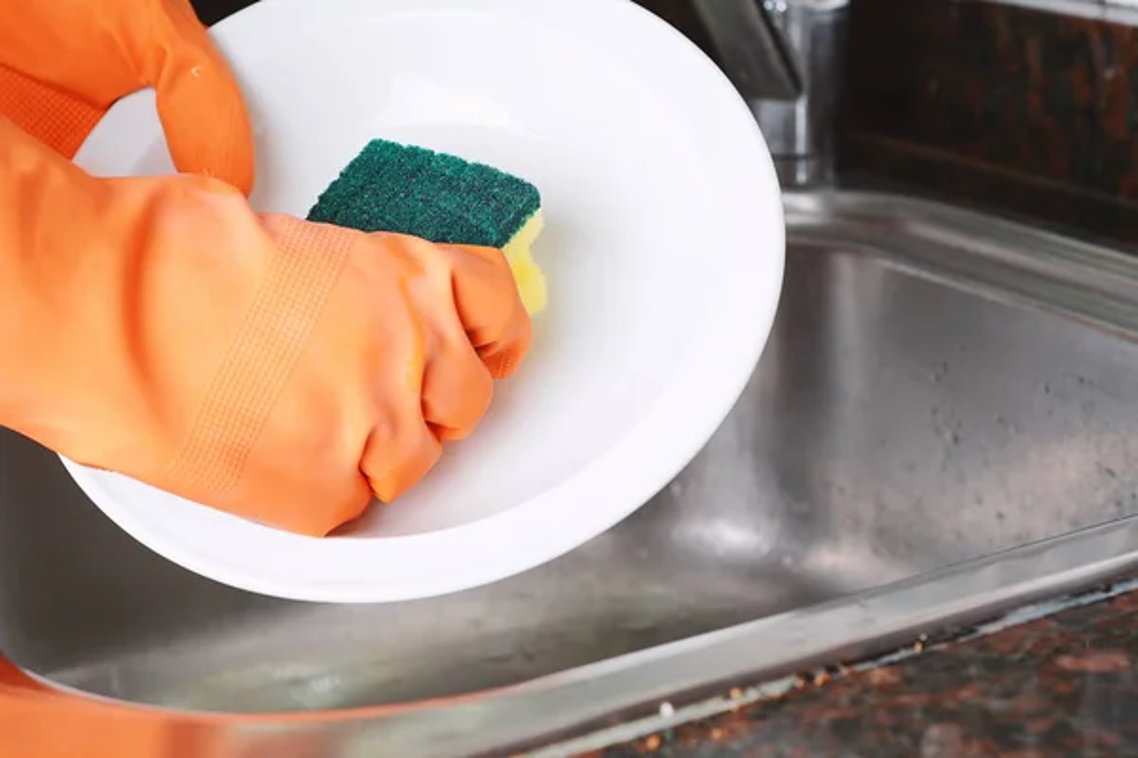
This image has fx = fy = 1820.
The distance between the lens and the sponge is 69.7 cm.
